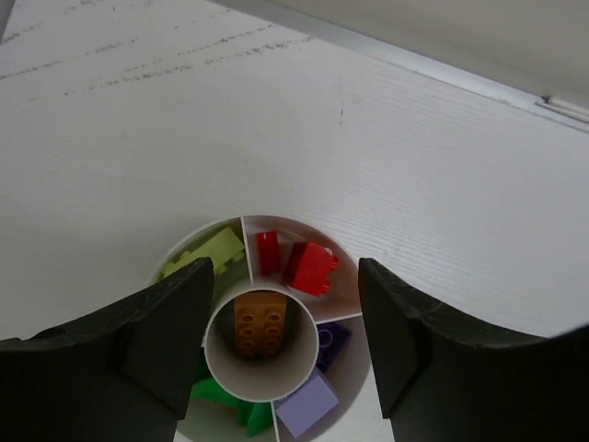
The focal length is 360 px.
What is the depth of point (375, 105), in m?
0.339
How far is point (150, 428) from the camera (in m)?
0.090
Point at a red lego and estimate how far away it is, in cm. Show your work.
Pixel: (311, 261)
Opposite edges: (302, 291), (318, 245)
Span in pixels = √((318 − 302)² + (291 − 245)²) = 49 px
Physical span ≈ 3.0 cm
Distance from the camera = focal length × physical span ÷ span in pixels = 360 × 3.0 ÷ 49 = 22.0 cm
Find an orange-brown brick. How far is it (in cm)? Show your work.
Pixel: (260, 310)
Opposite edges: (235, 325), (283, 325)
Span in pixels = 283 − 235 = 48 px
Physical span ≈ 3.1 cm
Distance from the camera = focal length × physical span ÷ span in pixels = 360 × 3.1 ÷ 48 = 23.2 cm
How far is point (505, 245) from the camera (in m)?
0.351
